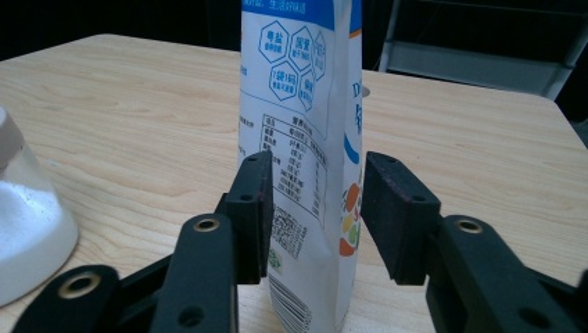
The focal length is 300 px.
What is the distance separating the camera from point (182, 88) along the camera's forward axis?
0.41 meters

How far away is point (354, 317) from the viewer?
0.17 meters

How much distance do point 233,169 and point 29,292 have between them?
154 mm

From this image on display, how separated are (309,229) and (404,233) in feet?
0.10

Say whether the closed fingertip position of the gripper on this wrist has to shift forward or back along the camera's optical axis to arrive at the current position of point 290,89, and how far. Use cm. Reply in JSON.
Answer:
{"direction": "back", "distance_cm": 1.7}

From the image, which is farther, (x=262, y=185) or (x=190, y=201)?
(x=190, y=201)

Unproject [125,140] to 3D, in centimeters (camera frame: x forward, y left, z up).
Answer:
(30.4, 17.0, 2.6)

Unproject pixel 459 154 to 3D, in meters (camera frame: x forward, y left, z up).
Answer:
(0.292, -0.162, 0.011)

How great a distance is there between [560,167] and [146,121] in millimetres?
420

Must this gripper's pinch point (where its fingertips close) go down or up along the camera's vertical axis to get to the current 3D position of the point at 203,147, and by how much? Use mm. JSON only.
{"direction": "up", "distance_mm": 25}

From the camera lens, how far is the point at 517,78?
1373 millimetres

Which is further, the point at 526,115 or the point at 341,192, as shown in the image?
the point at 526,115

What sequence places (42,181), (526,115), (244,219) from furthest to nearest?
(526,115) > (42,181) > (244,219)

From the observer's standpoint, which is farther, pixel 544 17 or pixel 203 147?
pixel 544 17

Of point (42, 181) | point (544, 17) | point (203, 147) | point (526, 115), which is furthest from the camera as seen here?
point (544, 17)

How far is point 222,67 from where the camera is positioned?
473 millimetres

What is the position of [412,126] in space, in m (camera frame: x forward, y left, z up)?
(0.333, -0.132, 0.044)

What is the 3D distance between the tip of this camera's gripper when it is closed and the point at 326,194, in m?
0.02

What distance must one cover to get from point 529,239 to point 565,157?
0.456ft

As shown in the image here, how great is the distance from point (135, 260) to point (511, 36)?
1.69m

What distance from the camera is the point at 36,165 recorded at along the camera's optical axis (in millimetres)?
174

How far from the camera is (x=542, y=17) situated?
4.132 feet

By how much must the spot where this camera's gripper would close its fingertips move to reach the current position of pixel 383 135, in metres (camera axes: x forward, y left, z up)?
(0.206, -0.086, 0.039)

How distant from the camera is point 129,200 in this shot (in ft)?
0.78

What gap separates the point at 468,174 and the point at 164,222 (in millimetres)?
257

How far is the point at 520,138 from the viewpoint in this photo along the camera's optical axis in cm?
31.8

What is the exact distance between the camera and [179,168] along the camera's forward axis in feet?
0.88
